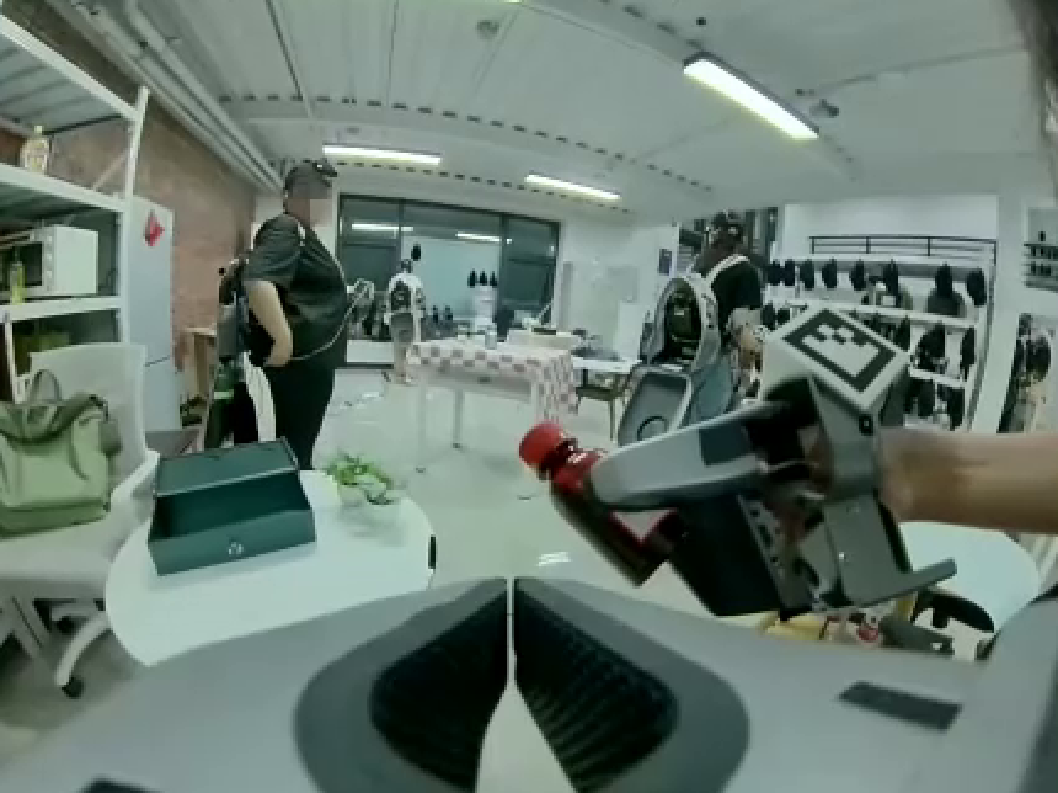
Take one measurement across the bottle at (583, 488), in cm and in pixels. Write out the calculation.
Actual size ≈ 10.3 cm
Endpoints: (524, 439), (668, 559)
Size in the image = √((668 − 524)² + (559 − 439)²) = 187 px
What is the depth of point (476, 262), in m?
4.646
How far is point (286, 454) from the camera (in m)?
0.626
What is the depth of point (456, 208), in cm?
438.7
